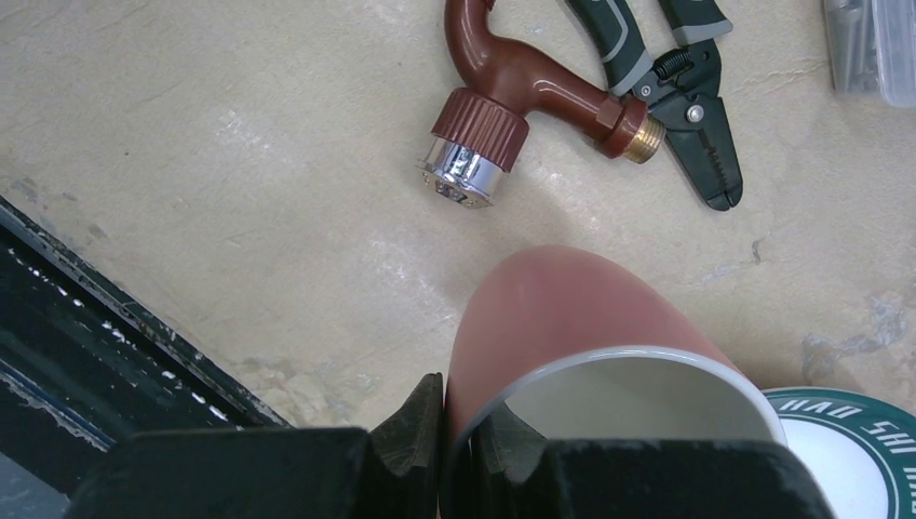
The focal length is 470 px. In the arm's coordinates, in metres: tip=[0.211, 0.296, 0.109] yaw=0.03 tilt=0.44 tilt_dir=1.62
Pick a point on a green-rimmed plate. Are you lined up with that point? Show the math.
Green-rimmed plate: at (850, 433)
Where the gripper would land: (458, 381)
Offset right in the image ≈ 0.192 m
Offset up in the image ≈ -0.068 m
Image right, in the arm's axes = (cos(yaw), sin(yaw)) = (cos(0.03), sin(0.03)) = (1.000, 0.030)
Image up, in the arm's axes = (-sin(yaw), cos(yaw)) = (-0.030, 1.000)
Move = offset right * image right + offset up * image up = 0.192 * (1.000, 0.030) + (-0.068) * (-0.030, 1.000) = (0.194, -0.062) m
Target = tip + move = (0.211, 0.296) + (0.194, -0.062) = (0.405, 0.234) m
Length of the move = sqrt(0.194^2 + (-0.062)^2) = 0.204 m
Lined up (within 0.02 m)? 0.204 >= 0.02, so no
